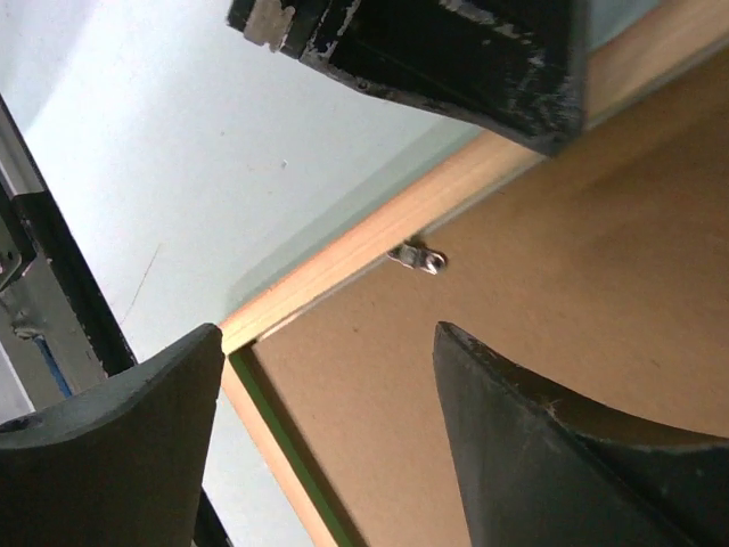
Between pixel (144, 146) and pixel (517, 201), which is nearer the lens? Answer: pixel (517, 201)
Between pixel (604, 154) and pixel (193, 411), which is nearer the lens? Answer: pixel (193, 411)
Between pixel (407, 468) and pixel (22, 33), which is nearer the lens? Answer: pixel (407, 468)
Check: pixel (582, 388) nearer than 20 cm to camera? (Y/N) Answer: Y
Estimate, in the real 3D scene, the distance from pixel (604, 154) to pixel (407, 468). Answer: 14.4 cm
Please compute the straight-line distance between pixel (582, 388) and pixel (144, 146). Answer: 23.0 cm
